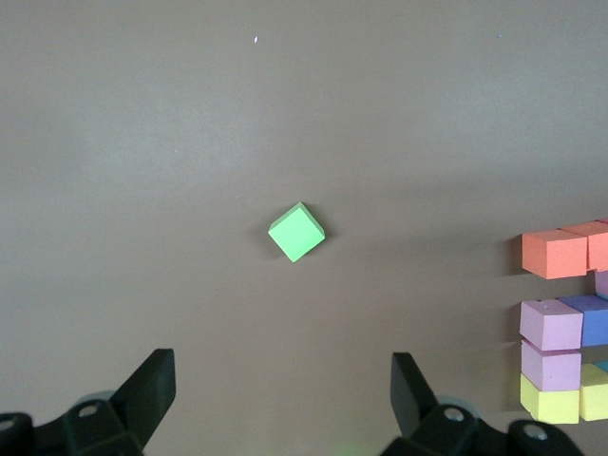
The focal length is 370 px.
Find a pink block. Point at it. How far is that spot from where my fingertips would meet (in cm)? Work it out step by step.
Where the fingertips would meet: at (283, 371), depth: about 16.4 cm
Pink block: at (554, 370), depth: about 57.9 cm
Forward = object depth - fingertip depth = 57.9 - 16.4 = 41.5 cm
Right of the fingertips: about 40.3 cm
Down from the fingertips: about 15.8 cm
Total distance = sqrt(forward^2 + right^2 + down^2) = sqrt(41.5^2 + 40.3^2 + 15.8^2) = 60.0 cm
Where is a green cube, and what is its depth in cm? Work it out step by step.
Position in the image: (296, 232)
Edges: (280, 246), (314, 218)
Size in pixels = sqrt((314 - 280)^2 + (246 - 218)^2) = 44 px
Physical size: about 6.4 cm
Depth = focal length * physical size / size in pixels = 370 * 6.4 / 44 = 53.8 cm
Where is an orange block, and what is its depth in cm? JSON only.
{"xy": [554, 254], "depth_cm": 54.0}
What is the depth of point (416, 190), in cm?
58.4
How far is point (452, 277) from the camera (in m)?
0.612
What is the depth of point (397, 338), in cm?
63.4
